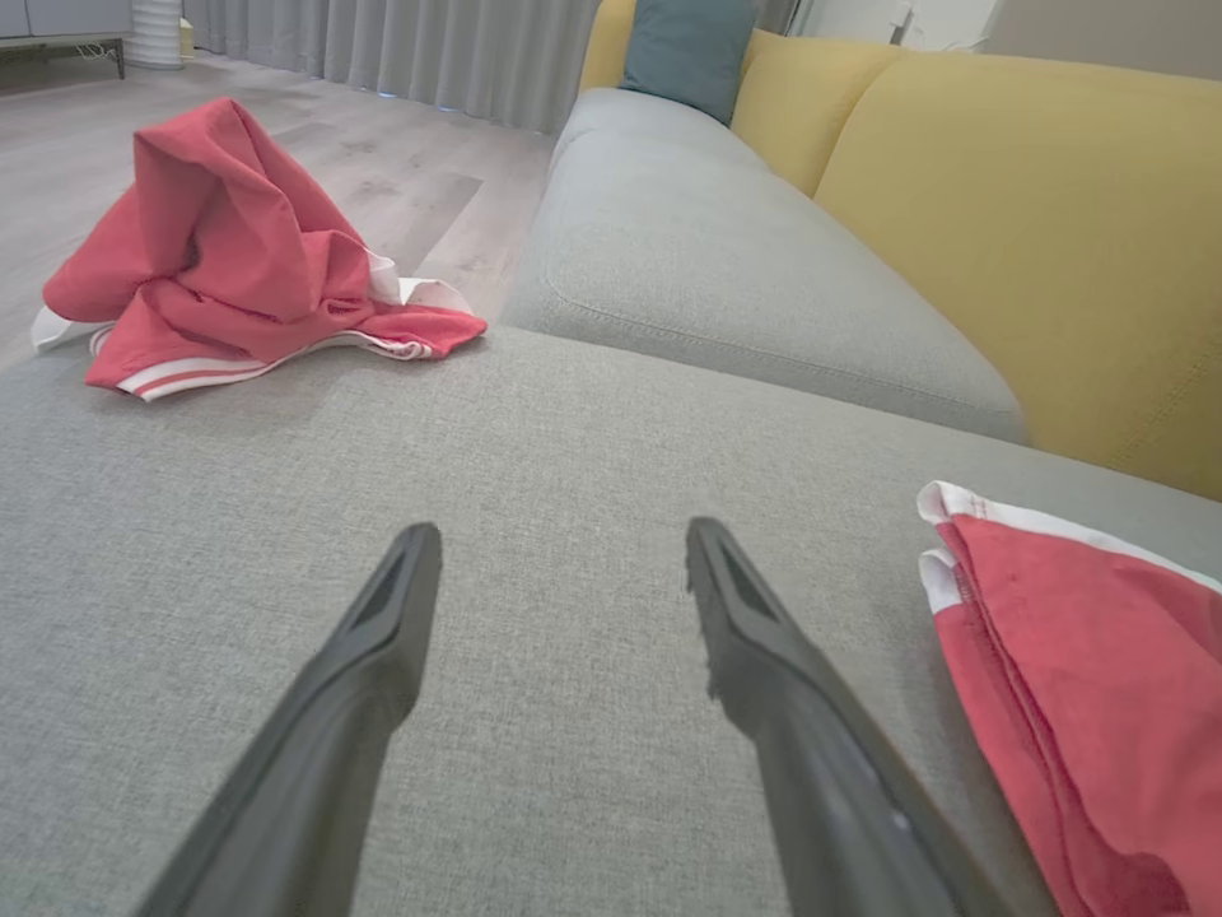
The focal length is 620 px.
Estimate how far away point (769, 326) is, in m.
0.605
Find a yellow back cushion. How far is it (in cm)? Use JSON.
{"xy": [1116, 212], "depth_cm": 63.1}
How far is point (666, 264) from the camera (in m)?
0.646
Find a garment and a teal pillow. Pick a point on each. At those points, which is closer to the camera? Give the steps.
Garment: pixel (223, 265), depth ≈ 28.1 cm
Teal pillow: pixel (693, 33), depth ≈ 226.1 cm
Compare the depths: 28.1 < 226.1
Closer to the camera: garment
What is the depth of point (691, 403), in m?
0.376
